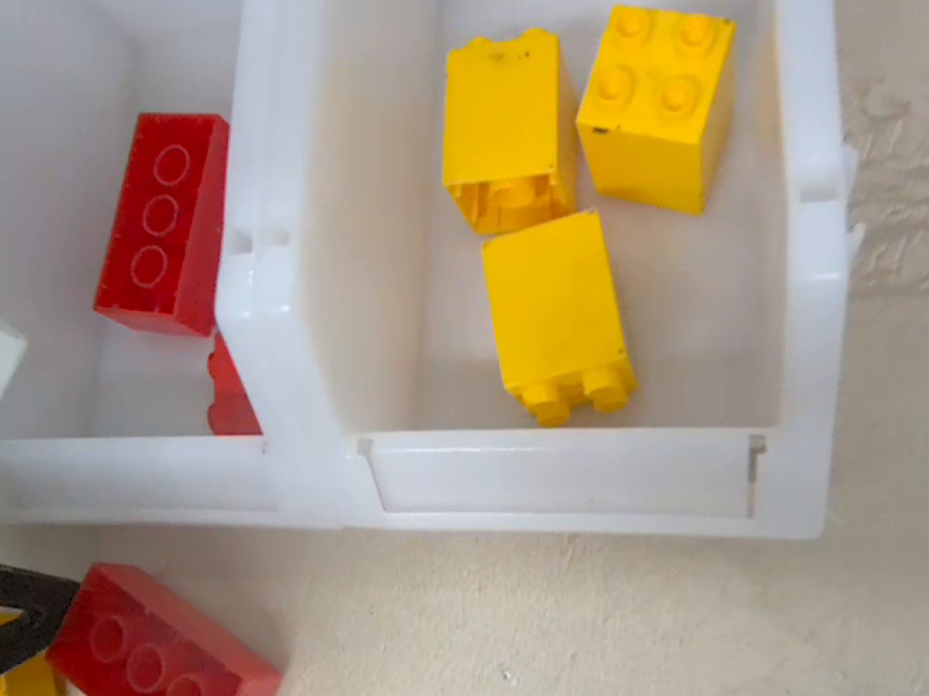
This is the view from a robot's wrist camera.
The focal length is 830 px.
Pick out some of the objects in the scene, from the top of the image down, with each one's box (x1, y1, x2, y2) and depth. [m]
- yellow toy brick: [577, 6, 736, 214], 0.205 m
- yellow toy brick: [443, 30, 577, 235], 0.221 m
- yellow toy brick: [482, 212, 637, 427], 0.209 m

